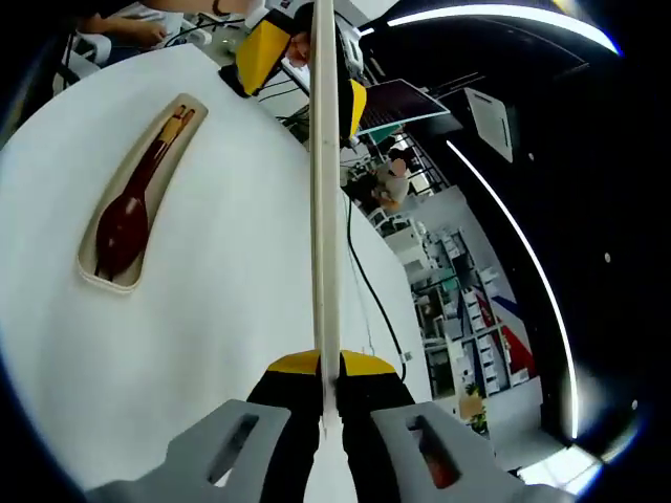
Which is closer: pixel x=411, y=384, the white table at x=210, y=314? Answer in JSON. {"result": "white table at x=210, y=314"}
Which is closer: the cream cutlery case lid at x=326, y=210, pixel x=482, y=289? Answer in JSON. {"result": "cream cutlery case lid at x=326, y=210"}
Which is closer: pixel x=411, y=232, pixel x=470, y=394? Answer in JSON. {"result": "pixel x=470, y=394"}
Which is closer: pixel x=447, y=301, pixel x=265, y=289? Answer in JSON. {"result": "pixel x=265, y=289"}
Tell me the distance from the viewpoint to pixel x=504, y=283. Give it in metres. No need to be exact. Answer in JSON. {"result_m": 3.6}
